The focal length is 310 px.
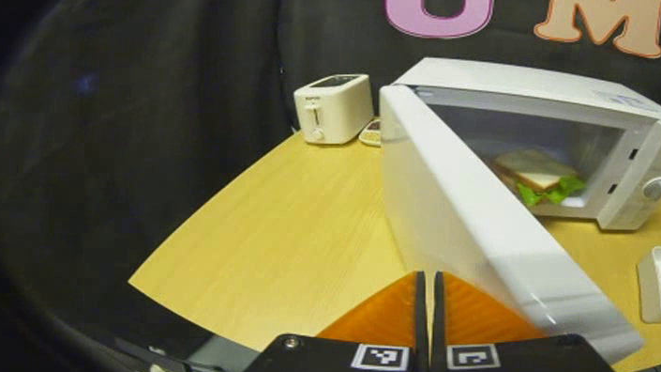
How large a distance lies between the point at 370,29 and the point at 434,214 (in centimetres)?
67.9

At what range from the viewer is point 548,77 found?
32.0 centimetres

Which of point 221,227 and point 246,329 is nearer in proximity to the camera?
point 246,329

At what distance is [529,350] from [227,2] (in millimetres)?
836

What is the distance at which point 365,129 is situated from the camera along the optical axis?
0.717 metres

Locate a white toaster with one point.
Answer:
(333,106)

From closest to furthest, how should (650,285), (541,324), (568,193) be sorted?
(541,324) < (650,285) < (568,193)

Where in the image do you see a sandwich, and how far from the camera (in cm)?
(539, 177), 33.1 cm

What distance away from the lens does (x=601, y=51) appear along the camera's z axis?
40.1 centimetres

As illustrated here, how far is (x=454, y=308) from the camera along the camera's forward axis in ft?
0.343

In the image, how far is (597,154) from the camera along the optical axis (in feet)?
0.953

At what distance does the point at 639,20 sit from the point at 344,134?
30.93 inches

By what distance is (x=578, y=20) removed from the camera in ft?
1.277

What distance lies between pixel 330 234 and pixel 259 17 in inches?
26.08

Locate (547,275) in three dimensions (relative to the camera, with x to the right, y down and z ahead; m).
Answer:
(0.084, 0.044, 0.093)

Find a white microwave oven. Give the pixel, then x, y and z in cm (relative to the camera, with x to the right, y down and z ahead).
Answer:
(635, 138), at (35.5, -6.3, 21.3)

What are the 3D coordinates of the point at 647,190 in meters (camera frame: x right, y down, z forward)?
(0.392, 0.014, 0.218)

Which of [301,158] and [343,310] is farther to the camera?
[301,158]

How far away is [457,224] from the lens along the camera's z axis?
0.145 meters

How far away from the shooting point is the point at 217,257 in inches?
16.26
